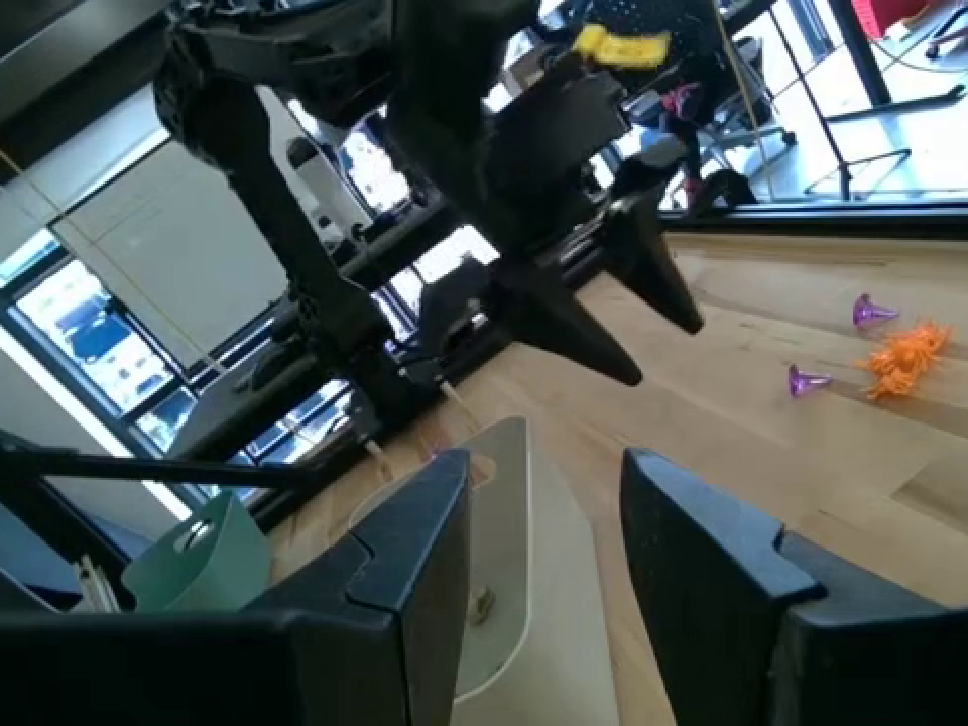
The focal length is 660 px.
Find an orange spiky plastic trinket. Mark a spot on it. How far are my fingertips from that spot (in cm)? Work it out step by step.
Where the fingertips would meet: at (555, 475), depth ≈ 10.9 cm
Orange spiky plastic trinket: at (904, 359), depth ≈ 34.7 cm
Forward = object depth - fingertip depth = 34.7 - 10.9 = 23.8 cm
Right of the fingertips ≈ 21.0 cm
Down from the fingertips ≈ -2.1 cm
Total distance = √(forward² + right² + down²) = √(23.8² + 21.0² + (-2.1)²) = 31.8 cm
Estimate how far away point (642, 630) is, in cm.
31.3
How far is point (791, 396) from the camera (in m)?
0.39
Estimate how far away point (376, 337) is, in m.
0.73
